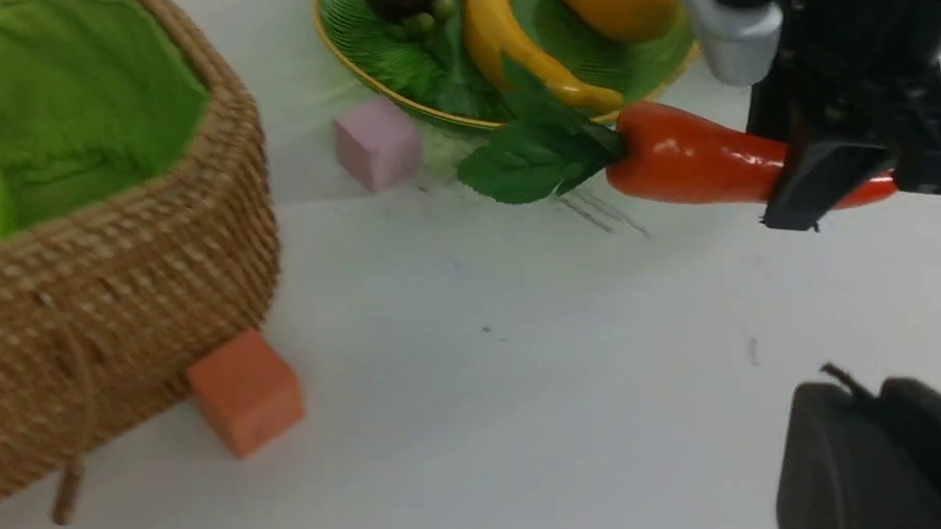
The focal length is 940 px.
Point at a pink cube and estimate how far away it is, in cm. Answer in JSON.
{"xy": [377, 139], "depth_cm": 50.3}
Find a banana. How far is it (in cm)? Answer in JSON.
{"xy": [493, 31], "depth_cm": 55.6}
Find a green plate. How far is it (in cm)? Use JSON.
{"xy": [423, 73], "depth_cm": 57.4}
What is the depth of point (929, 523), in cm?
8.1
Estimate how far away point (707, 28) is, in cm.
31.7
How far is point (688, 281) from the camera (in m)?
0.509
